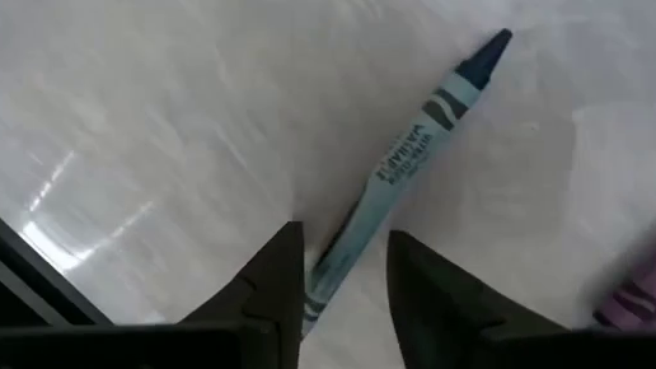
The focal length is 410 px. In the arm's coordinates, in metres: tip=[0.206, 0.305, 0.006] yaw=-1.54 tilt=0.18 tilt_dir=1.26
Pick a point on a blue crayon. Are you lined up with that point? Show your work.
Blue crayon: pixel (410, 162)
Spot straight below the gripper: (353, 248)
Offset right in the picture: about 0.012 m
Offset up in the picture: about 0.026 m
Picture right, in the arm's axes = (cos(yaw), sin(yaw)) = (cos(-1.54), sin(-1.54)) = (0.031, -1.000)
Picture up, in the arm's axes = (-sin(yaw), cos(yaw)) = (1.000, 0.031)
Move = offset right * picture right + offset up * picture up = 0.012 * (0.031, -1.000) + 0.026 * (1.000, 0.031) = (0.026, -0.011) m
Goal = tip + move = (0.206, 0.305) + (0.026, -0.011) = (0.232, 0.294) m
Length of the move = sqrt(0.026^2 + (-0.011)^2) = 0.028 m
Lined up (within 0.02 m)? 0.028 >= 0.02, so no
